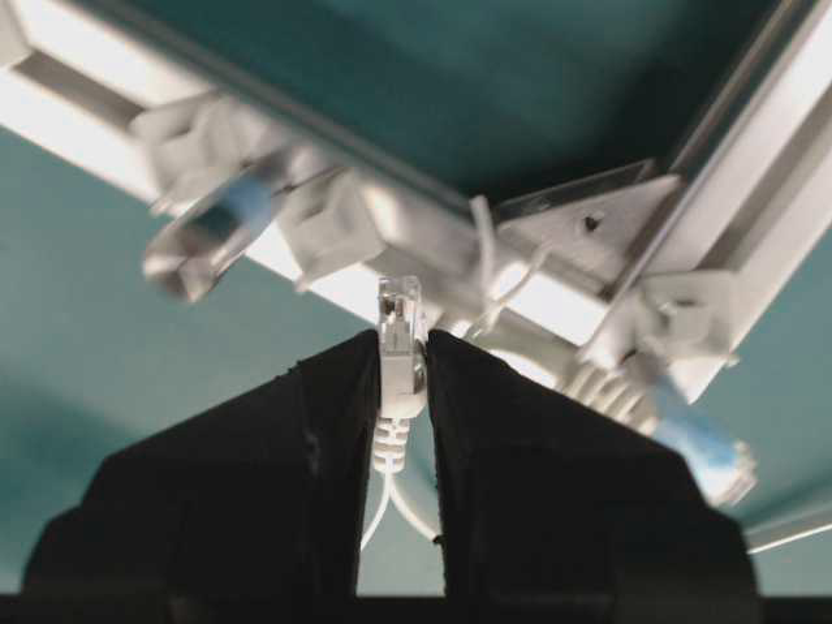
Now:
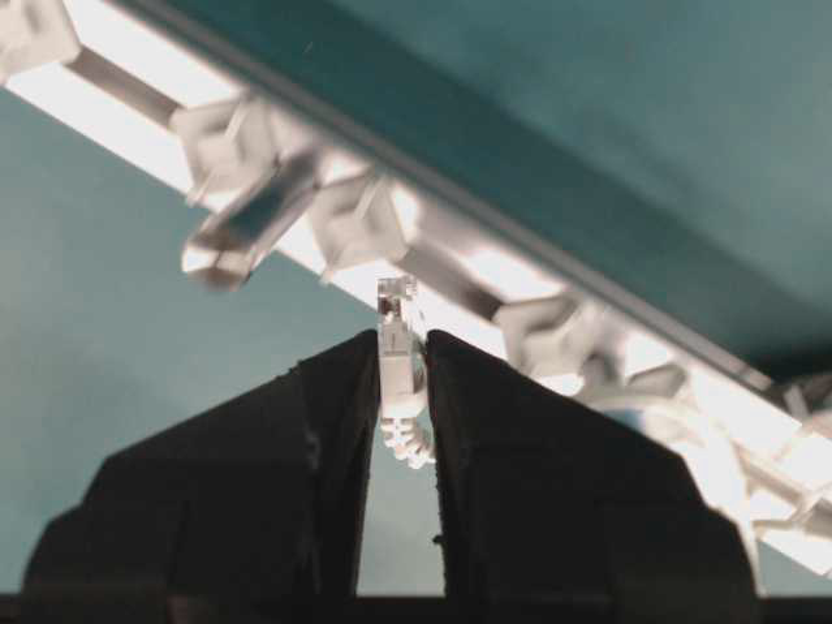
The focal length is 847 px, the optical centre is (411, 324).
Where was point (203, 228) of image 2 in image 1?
moved
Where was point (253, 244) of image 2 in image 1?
moved
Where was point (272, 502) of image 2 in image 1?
on the gripper
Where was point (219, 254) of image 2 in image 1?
moved
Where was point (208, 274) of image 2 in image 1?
moved
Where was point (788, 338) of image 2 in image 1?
[496, 157]
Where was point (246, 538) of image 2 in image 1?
on the gripper
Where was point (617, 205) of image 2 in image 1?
[297, 22]
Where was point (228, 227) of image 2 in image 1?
moved
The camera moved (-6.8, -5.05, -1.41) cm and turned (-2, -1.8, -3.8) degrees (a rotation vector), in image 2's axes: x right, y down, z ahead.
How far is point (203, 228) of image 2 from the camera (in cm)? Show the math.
Same point in image 1: it moved, so can't triangulate
Depth by eye ≈ 14.4 cm
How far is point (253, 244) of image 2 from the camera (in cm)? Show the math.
Same point in image 1: it moved, so can't triangulate
Depth by eye ≈ 14.7 cm
